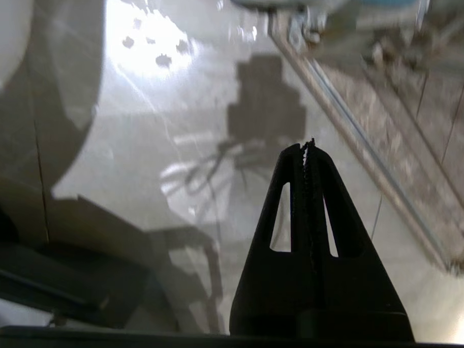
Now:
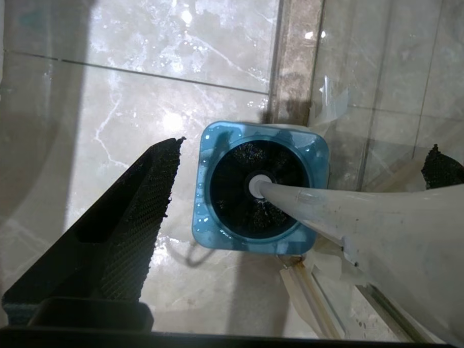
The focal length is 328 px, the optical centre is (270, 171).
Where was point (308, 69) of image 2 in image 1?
out of view
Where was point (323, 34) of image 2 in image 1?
out of view
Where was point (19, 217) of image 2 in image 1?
[63, 18]
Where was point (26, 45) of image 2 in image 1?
out of view
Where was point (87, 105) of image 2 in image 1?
out of view
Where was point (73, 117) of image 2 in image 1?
out of view
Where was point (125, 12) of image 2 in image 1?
out of view
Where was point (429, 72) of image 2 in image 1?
out of view
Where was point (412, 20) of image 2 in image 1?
out of view
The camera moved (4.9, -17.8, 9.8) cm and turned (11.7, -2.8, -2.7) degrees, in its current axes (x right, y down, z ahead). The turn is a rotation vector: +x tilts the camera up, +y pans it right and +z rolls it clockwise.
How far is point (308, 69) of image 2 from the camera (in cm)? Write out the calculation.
Match in image 1: out of view, so can't triangulate
Depth ≈ 40.5 cm
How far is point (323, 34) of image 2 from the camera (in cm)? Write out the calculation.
Match in image 1: out of view, so can't triangulate
Depth ≈ 41.3 cm
